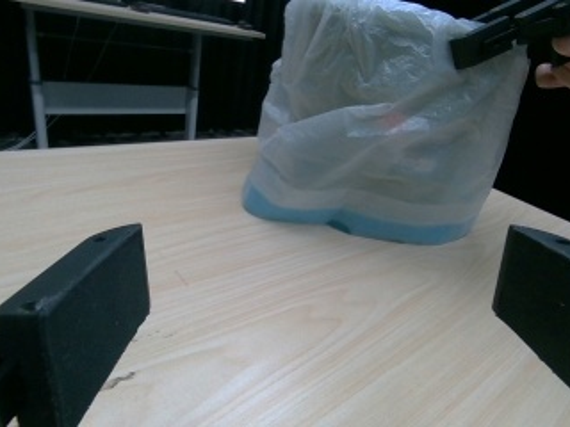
Operator: How much distance separates the camera from the bag @ column 371, row 134? Reply in plain English.
Robot: Roughly 13.2 inches from the viewpoint.
Operator: For point column 319, row 408 and point column 209, row 276, whose distance to the camera is larger? Reply in plain English.
Robot: Point column 209, row 276 is farther.
Operator: Find the depth of point column 431, row 306. Reply in plain English.
Robot: About 12.3 inches.
